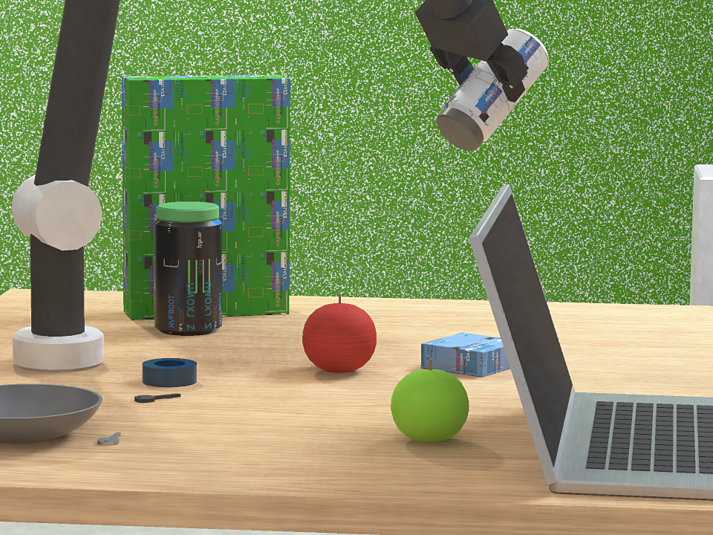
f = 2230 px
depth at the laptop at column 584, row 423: 2.05 meters
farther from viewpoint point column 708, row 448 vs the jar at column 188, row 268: The jar at column 188, row 268
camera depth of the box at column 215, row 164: 2.62 meters
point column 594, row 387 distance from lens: 2.27 meters
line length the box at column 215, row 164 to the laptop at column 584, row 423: 0.73 meters
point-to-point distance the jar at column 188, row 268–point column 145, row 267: 0.12 meters
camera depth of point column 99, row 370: 2.33 meters
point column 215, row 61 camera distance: 5.43 meters
